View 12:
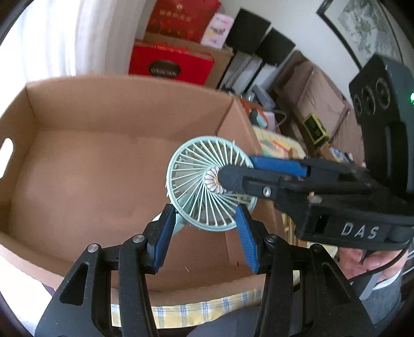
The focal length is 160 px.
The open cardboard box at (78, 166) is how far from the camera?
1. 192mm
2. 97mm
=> 1
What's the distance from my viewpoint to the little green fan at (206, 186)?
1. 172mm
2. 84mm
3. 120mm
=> 3
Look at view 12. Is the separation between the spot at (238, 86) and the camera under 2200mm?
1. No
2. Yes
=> 2
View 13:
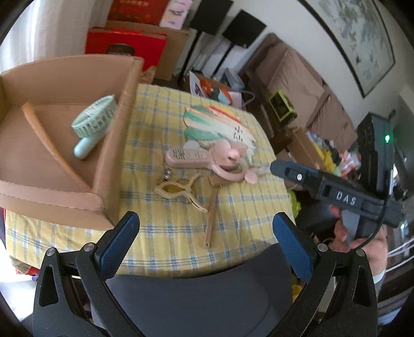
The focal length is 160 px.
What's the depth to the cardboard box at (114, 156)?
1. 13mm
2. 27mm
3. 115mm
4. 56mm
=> 3
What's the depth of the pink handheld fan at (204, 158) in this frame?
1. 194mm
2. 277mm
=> 2
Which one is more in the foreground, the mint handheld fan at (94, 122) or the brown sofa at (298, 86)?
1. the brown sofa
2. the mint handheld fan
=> 2
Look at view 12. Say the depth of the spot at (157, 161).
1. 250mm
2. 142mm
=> 1
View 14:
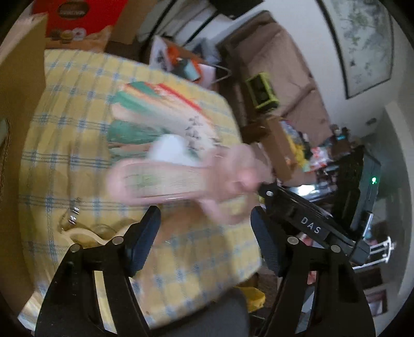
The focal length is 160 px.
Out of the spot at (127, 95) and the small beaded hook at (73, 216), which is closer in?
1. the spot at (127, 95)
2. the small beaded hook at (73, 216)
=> 2
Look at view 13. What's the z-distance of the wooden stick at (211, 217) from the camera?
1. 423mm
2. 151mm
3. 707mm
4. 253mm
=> 4
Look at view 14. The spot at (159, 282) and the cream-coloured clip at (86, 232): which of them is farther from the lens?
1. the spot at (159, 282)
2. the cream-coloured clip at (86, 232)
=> 1
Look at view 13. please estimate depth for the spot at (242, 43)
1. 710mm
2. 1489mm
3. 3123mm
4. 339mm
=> 1
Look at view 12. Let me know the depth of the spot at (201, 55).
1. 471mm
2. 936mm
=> 1
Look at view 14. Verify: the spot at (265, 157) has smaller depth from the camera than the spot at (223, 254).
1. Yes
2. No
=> 2
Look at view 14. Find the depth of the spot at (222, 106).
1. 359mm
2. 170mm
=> 1
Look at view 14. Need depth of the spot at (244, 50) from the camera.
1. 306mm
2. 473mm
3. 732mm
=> 3
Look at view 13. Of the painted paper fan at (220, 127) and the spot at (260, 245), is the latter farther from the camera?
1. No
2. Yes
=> 1
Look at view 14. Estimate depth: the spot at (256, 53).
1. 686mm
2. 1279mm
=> 1
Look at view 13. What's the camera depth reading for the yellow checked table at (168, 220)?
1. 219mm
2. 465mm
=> 1
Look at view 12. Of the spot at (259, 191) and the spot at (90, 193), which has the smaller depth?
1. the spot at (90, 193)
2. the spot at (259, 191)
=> 2
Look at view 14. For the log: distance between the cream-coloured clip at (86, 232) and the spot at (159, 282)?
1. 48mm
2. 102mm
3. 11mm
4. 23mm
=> 2
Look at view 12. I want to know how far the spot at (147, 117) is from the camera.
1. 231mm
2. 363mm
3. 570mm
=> 1
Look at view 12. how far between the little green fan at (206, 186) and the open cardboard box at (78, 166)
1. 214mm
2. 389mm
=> 1
